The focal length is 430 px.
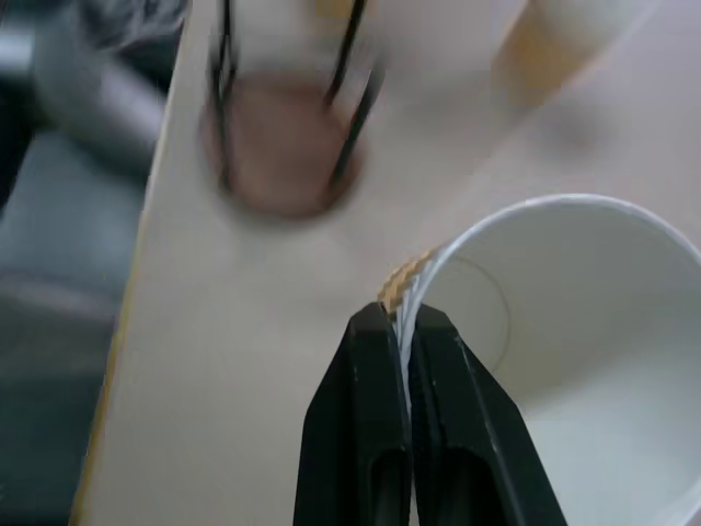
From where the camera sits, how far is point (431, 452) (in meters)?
0.060

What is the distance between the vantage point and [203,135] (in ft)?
0.906

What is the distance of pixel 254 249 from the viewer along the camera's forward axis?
0.873 feet

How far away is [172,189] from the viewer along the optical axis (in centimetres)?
26.5

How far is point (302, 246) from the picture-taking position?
0.897 feet

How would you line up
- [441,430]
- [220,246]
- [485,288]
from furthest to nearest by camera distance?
[220,246] > [485,288] > [441,430]

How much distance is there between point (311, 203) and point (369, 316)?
0.209 m

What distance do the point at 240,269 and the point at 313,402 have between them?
0.203 m

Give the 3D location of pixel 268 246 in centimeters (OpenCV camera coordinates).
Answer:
(-4.8, -1.1, 26.8)

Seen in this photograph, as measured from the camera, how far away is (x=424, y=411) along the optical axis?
0.211 ft

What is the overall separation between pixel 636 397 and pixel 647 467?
0.054 feet

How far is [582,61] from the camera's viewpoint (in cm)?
28.5

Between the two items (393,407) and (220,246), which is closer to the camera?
(393,407)

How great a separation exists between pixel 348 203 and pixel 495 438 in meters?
0.238

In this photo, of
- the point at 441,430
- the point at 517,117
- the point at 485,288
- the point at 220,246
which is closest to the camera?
the point at 441,430

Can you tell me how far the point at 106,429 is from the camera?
0.226m

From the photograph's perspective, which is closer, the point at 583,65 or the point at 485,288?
the point at 485,288

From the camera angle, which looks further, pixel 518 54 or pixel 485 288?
pixel 518 54

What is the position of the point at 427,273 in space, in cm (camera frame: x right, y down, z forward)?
(1.5, 0.2, 8.1)

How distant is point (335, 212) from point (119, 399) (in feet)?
0.546

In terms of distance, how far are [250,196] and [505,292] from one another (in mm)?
179

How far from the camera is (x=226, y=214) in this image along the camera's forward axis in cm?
26.7

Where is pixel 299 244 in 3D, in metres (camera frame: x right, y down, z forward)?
(-0.029, -0.012, 0.273)
